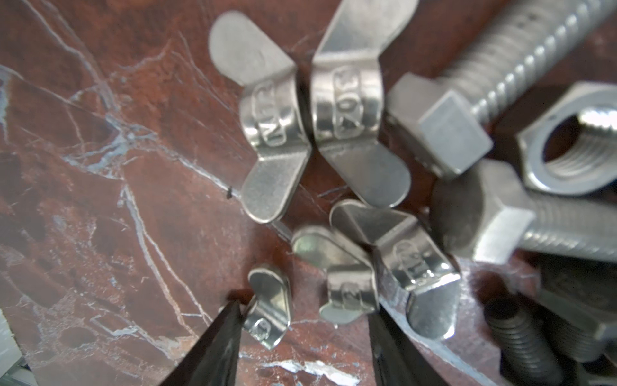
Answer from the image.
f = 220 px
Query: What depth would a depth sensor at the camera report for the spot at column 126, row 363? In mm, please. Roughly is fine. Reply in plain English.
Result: From the viewpoint of this photo, the spot at column 126, row 363 is 151 millimeters away.
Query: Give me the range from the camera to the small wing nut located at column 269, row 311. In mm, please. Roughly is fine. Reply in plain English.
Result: Along the camera's viewing axis, the small wing nut located at column 269, row 311 is 95 millimeters out.
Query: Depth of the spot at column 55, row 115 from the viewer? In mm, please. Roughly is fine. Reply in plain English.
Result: The spot at column 55, row 115 appears at a camera distance of 84 millimeters.
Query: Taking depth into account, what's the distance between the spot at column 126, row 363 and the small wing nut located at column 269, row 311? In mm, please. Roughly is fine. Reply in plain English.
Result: The straight-line distance between the spot at column 126, row 363 and the small wing nut located at column 269, row 311 is 139 millimeters.
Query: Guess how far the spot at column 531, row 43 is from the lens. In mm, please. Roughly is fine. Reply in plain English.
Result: Looking through the camera, the spot at column 531, row 43 is about 43 millimeters away.
